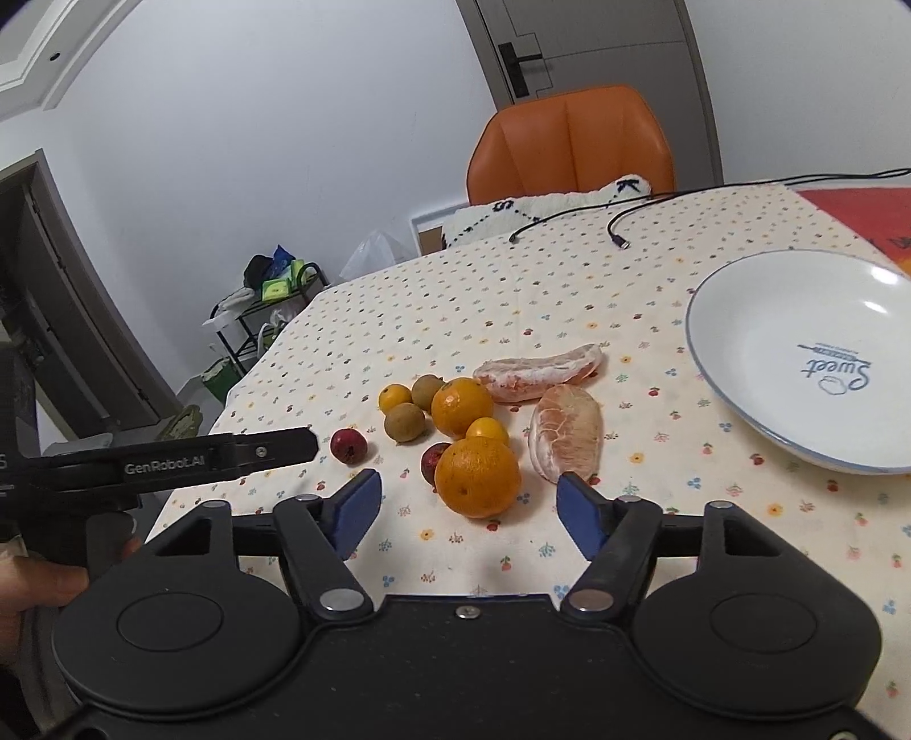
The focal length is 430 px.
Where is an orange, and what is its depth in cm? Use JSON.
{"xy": [463, 399], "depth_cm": 24.9}
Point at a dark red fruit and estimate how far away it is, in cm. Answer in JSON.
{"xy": [346, 445], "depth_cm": 27.2}
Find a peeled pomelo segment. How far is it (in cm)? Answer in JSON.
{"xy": [564, 435], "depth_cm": 21.7}
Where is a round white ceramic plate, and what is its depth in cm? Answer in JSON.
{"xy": [801, 337], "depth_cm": 21.8}
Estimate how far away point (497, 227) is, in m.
0.843
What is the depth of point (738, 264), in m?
0.249
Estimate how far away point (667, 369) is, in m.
0.253
